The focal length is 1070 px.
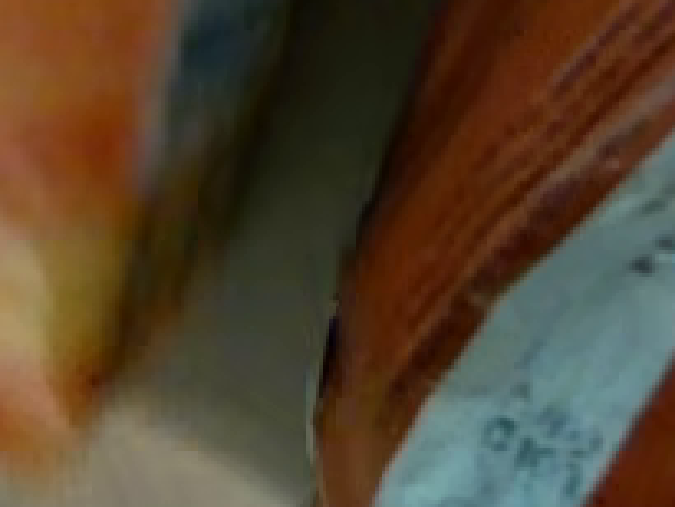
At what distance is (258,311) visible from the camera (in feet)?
0.302

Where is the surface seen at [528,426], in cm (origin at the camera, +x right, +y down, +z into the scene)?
(1.1, 1.0, 6.1)

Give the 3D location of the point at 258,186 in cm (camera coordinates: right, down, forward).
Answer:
(-0.6, -0.5, 8.6)

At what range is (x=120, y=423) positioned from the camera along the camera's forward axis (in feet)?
0.340

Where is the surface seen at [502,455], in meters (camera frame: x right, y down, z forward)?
(0.010, 0.012, 0.062)

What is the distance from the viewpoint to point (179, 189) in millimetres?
67

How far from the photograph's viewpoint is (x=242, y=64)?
0.223 ft

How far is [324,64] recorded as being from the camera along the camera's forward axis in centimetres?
7.9

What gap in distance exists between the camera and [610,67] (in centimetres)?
5.6

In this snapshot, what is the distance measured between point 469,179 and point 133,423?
2.08 inches

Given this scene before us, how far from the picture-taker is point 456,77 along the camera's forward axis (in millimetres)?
65

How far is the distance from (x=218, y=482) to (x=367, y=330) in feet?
0.132

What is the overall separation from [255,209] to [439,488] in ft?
0.103

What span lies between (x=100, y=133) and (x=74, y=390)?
0.062 feet

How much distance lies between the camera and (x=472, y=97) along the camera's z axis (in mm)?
63

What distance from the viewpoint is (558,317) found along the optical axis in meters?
0.060

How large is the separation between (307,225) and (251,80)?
0.68 inches
